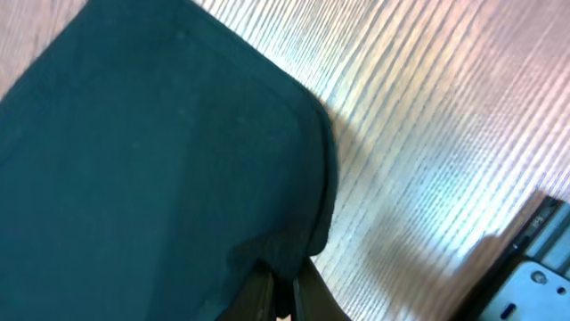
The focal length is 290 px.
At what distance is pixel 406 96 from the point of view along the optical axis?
24.5cm

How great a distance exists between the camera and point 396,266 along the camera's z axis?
26.3 cm

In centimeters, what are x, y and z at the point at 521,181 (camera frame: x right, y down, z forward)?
(20.0, 1.8, 23.9)

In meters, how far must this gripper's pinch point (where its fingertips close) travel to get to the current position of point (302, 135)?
0.178

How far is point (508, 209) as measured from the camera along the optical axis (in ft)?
0.799

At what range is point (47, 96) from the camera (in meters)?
0.298

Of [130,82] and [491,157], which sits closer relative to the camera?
[491,157]

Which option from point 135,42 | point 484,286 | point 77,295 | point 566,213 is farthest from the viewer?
point 77,295

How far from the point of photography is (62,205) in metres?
0.320

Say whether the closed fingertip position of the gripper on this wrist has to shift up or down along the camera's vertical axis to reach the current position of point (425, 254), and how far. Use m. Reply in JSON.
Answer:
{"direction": "down", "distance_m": 0.051}

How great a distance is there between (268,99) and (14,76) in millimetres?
270

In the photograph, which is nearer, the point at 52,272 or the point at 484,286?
the point at 484,286

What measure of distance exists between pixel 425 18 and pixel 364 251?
208mm

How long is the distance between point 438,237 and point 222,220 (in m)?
0.202

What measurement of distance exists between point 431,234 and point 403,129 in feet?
0.319

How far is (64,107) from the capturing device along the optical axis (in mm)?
298

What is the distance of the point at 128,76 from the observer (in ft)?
0.923

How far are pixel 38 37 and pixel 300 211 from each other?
315mm

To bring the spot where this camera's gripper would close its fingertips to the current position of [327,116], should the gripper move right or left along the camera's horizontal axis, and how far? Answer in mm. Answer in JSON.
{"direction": "right", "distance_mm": 40}

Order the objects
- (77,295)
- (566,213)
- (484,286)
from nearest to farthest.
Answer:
(566,213), (484,286), (77,295)

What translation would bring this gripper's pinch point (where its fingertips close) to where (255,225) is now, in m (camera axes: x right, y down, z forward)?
(-0.027, 0.029, 0.189)

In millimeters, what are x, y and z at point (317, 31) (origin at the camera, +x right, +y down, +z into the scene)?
(30, -110, 249)

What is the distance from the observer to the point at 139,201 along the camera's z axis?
30.3cm

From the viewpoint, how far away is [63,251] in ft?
1.075

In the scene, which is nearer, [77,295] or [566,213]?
[566,213]

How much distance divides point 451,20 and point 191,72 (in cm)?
22.8

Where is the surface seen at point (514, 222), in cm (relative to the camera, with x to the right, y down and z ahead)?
(19.8, 5.4, 24.4)
